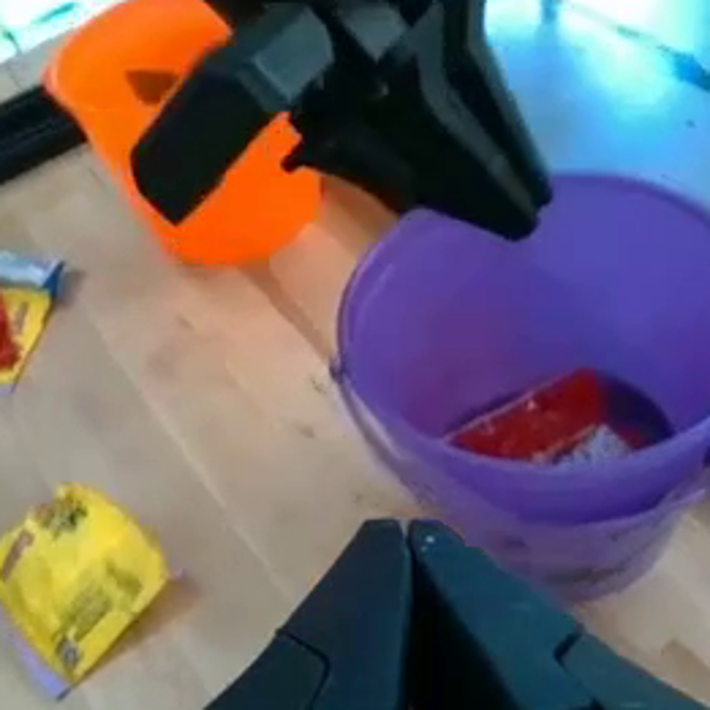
Before I do anything, I need to know how wide the yellow candy packet at x=74, y=564 is. Reply in plain English. I'd say 0.068 metres.
What's the distance from my viewpoint to the yellow candy packet at x=74, y=564? Reply in plain English. Maybe 0.386 metres.
